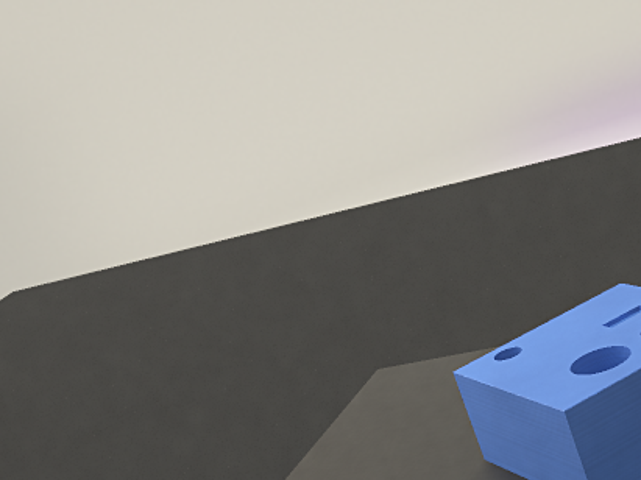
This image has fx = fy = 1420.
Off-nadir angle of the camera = 77 degrees
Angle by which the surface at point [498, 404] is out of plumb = 0 degrees
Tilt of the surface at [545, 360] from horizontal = 0 degrees
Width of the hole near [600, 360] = 38 mm
